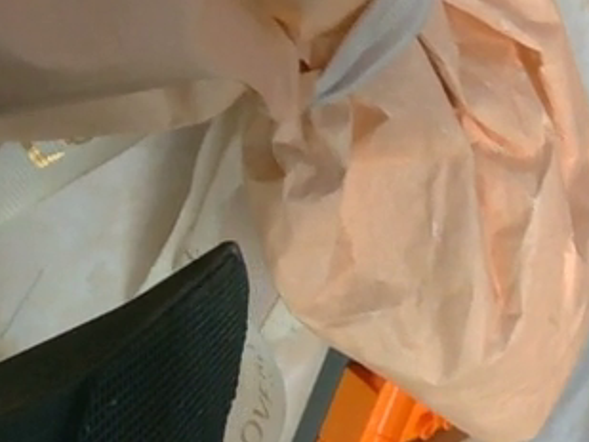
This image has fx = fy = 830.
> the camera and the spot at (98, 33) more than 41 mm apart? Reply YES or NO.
YES
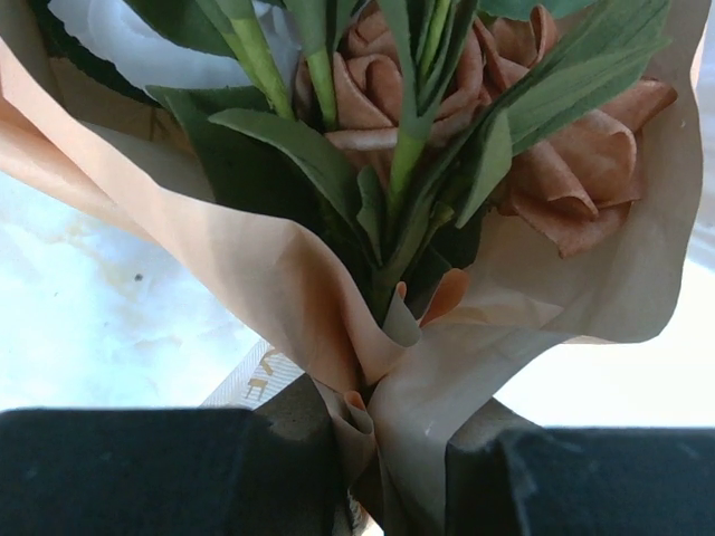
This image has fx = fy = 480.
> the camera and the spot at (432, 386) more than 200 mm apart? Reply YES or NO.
NO
